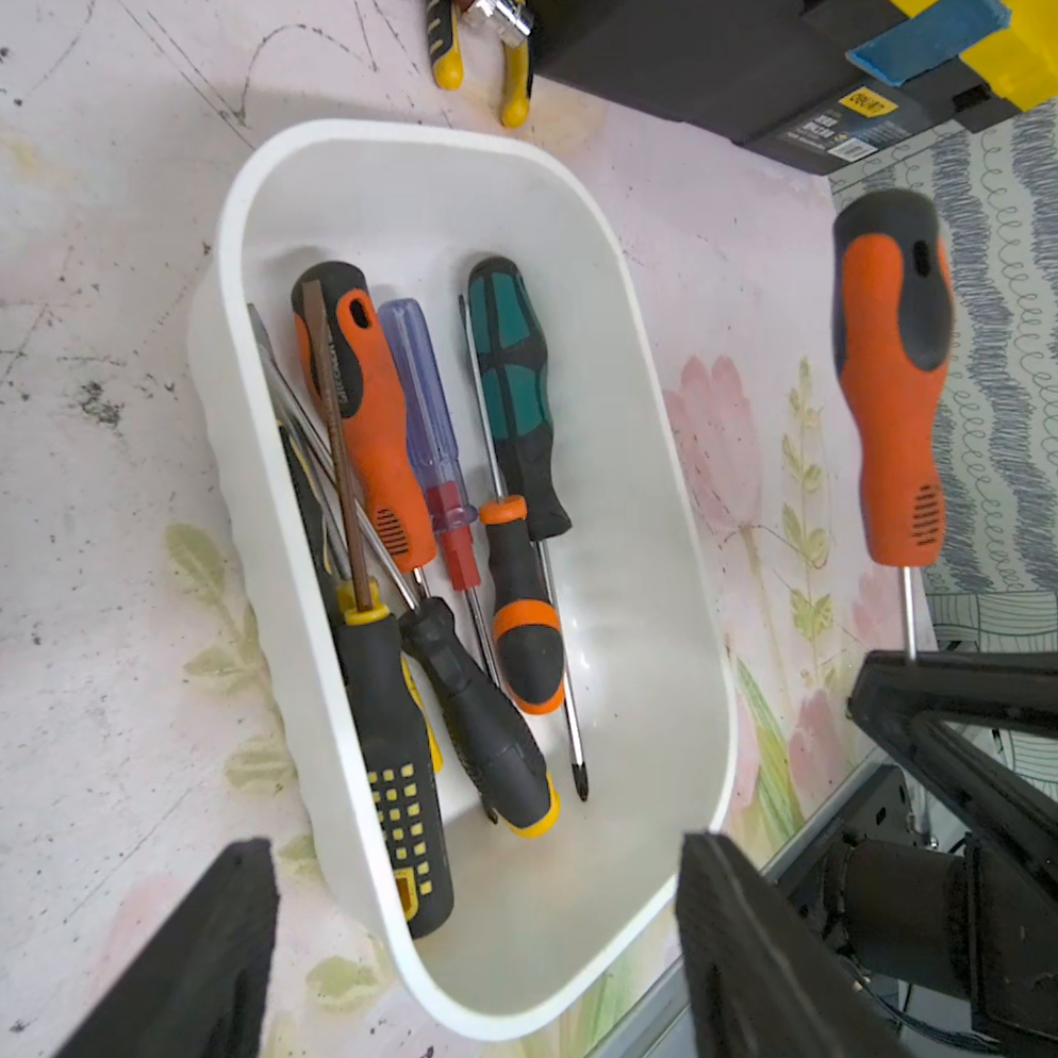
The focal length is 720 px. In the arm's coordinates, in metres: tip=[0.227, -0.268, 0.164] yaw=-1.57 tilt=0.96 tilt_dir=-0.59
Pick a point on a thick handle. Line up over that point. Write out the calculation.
Thick handle: pixel (486, 727)
Where the gripper would land: (157, 781)
Offset right in the image: about 0.098 m
Offset up in the image: about 0.012 m
Image right, in the arm's axes = (cos(yaw), sin(yaw)) = (cos(-1.57), sin(-1.57)) = (0.001, -1.000)
Image up, in the arm's axes = (-sin(yaw), cos(yaw)) = (1.000, 0.001)
Move = offset right * image right + offset up * image up = 0.098 * (0.001, -1.000) + 0.012 * (1.000, 0.001) = (0.012, -0.098) m
Target = tip + move = (0.227, -0.268) + (0.012, -0.098) = (0.239, -0.366) m
Length of the move = sqrt(0.012^2 + (-0.098)^2) = 0.099 m
Lined up before the move (within 0.02 m)? 0.099 >= 0.02, so no
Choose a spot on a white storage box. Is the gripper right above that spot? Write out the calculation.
White storage box: pixel (395, 200)
Where the gripper would land: (157, 781)
Offset right in the image: about 0.049 m
Offset up in the image: about 0.181 m
Image right, in the arm's axes = (cos(yaw), sin(yaw)) = (cos(-1.57), sin(-1.57)) = (0.001, -1.000)
Image up, in the arm's axes = (-sin(yaw), cos(yaw)) = (1.000, 0.001)
Move = offset right * image right + offset up * image up = 0.049 * (0.001, -1.000) + 0.181 * (1.000, 0.001) = (0.181, -0.049) m
Target = tip + move = (0.227, -0.268) + (0.181, -0.049) = (0.408, -0.317) m
Length of the move = sqrt(0.181^2 + (-0.049)^2) = 0.188 m
Lined up (within 0.02 m)? 0.188 >= 0.02, so no
